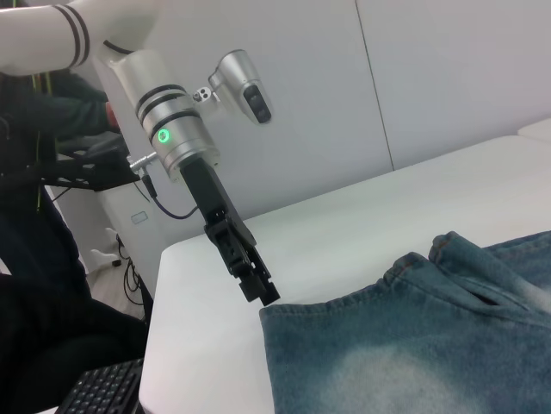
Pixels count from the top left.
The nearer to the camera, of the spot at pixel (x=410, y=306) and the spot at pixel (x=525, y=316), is the spot at pixel (x=525, y=316).
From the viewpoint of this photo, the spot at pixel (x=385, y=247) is 59.6cm away.
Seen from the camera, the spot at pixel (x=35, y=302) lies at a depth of 93.9cm.
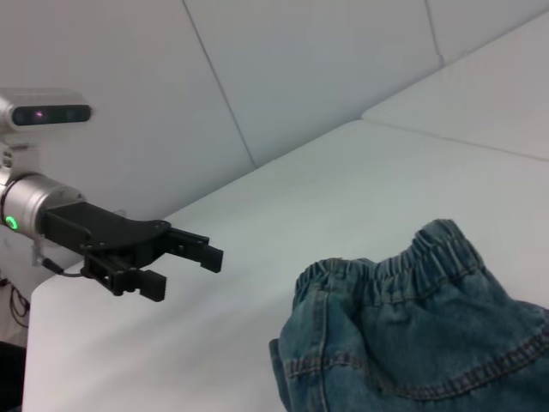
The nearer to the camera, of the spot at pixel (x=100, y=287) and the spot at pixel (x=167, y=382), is the spot at pixel (x=167, y=382).
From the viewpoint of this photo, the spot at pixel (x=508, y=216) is 49.2cm away.
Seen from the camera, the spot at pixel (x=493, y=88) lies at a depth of 78.2cm.
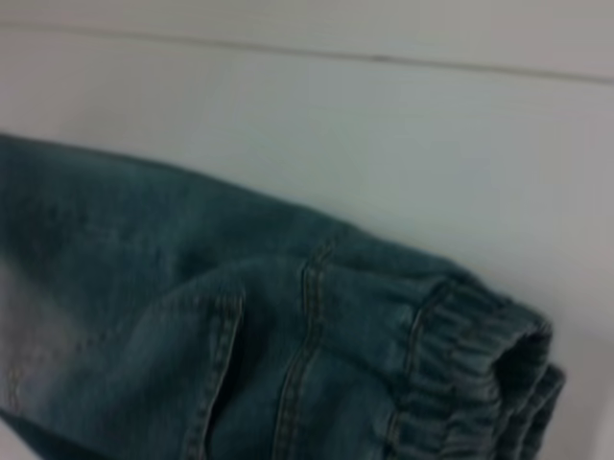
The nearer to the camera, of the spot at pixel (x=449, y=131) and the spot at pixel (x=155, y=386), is the spot at pixel (x=155, y=386).
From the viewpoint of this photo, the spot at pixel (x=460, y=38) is 40.4cm away.
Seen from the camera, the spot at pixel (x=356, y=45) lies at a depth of 43.1cm.
